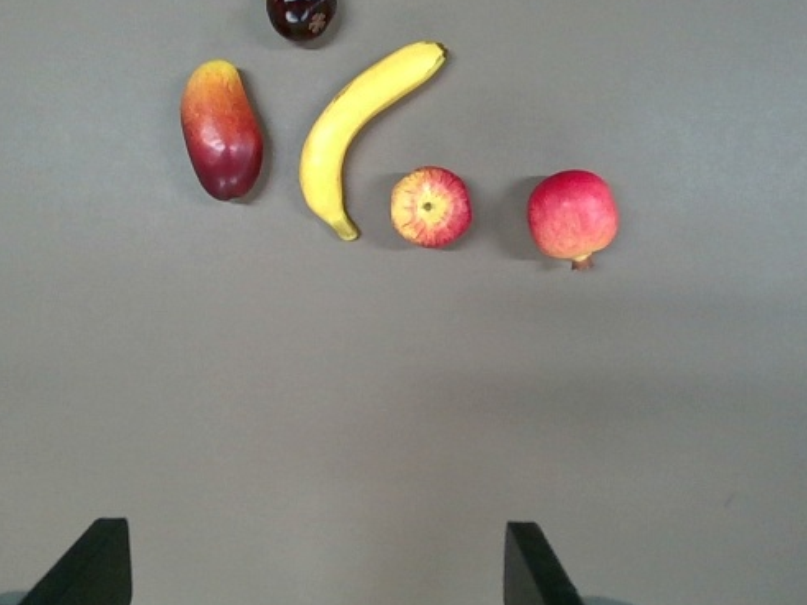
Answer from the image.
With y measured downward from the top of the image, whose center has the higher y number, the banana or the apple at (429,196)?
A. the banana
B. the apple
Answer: B
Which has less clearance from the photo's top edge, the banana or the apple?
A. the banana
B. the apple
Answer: A
